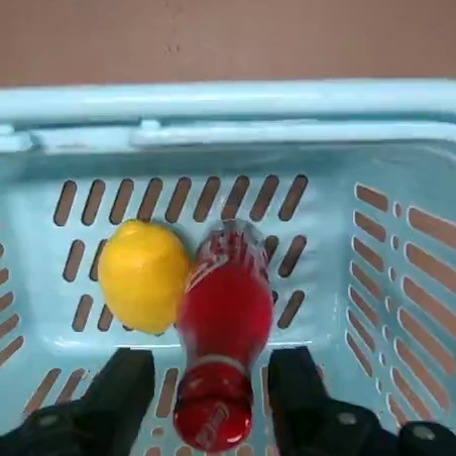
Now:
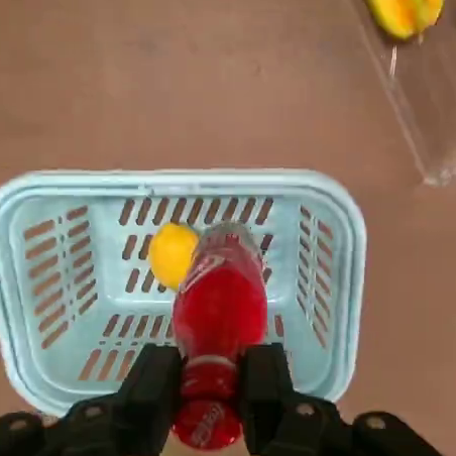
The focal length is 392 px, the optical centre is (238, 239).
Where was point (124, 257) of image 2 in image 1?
[66, 278]
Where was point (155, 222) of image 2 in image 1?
[114, 219]
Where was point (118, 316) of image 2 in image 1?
[58, 372]
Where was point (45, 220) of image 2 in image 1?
out of view
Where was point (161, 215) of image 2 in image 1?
[123, 207]
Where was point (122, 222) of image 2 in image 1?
[59, 220]
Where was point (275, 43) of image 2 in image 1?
out of view
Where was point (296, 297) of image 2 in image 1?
[346, 337]
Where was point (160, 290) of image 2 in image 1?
[126, 327]
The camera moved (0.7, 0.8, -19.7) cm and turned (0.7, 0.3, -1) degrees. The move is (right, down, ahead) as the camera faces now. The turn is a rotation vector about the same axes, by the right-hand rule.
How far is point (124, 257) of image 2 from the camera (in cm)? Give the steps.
Same point in image 1: (66, 278)
Lens distortion: small
Without the rotation = (66, 278) rotated by (-0.7, -0.3, 1) degrees = (63, 280)
Disparity in x = 63 − 124 = -61 px
Pixels from centre = 63 − 238 = -175 px
Depth = (focal length × move right − pixels from centre × move ahead) ÷ disparity = (392 × 0.7 − (-175) × (-19.7)) ÷ (-61) = (274.4 − 3447.5) ÷ (-61) = -3173.1 ÷ (-61) = 52.0 cm
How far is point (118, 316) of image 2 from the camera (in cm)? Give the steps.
Same point in image 1: (58, 372)
Lens distortion: small
Without the rotation = (58, 372) rotated by (-0.7, -0.3, 1) degrees = (52, 374)
Disparity in x = 52 − 118 = -66 px
Pixels from centre = 52 − 238 = -186 px
Depth = (focal length × move right − pixels from centre × move ahead) ÷ disparity = (392 × 0.7 − (-186) × (-19.7)) ÷ (-66) = (274.4 − 3664.2) ÷ (-66) = -3389.8 ÷ (-66) = 51.4 cm
